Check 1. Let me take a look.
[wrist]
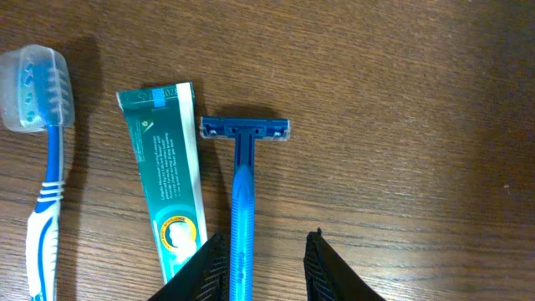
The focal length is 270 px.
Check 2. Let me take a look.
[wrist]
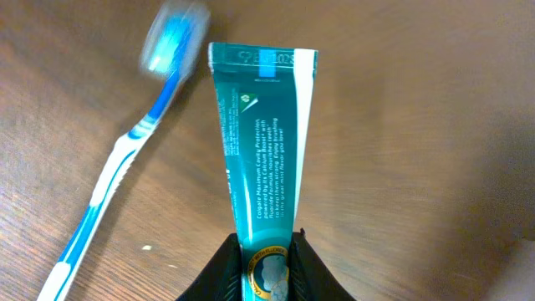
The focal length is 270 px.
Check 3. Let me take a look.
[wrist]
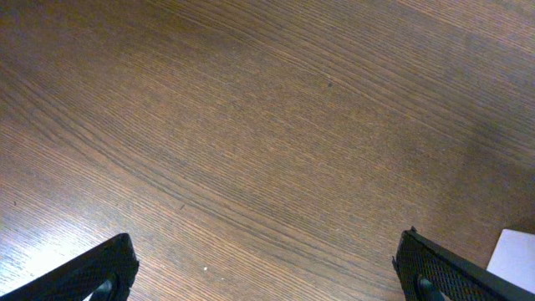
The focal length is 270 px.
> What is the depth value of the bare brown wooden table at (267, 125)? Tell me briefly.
The depth is 25.8 cm.
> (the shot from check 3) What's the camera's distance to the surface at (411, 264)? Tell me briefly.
8.6 cm from the camera.
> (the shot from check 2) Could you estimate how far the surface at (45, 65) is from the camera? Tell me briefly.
It's 13.8 cm away.
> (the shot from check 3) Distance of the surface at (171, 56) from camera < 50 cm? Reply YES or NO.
YES
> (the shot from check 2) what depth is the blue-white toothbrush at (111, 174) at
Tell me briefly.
Somewhere near 13.4 cm.
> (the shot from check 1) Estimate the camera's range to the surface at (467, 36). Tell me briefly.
Estimated at 14.7 cm.
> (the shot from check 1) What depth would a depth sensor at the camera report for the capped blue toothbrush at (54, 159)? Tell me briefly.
That's 12.2 cm.
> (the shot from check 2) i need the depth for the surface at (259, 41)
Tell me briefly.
Approximately 15.9 cm.
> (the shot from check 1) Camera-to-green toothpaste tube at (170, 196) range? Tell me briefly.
11.9 cm.
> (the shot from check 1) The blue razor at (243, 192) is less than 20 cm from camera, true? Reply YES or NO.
YES
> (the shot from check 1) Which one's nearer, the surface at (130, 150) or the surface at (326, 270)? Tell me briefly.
The surface at (326, 270) is closer.
